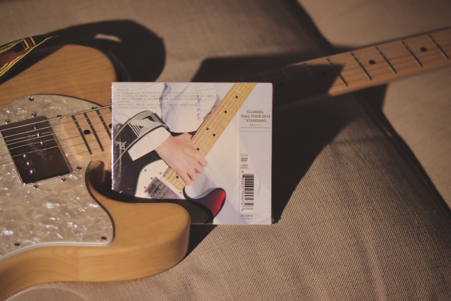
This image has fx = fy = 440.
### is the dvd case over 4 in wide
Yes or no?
Yes.

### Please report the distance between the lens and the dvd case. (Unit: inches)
Approximately 15.6 in.

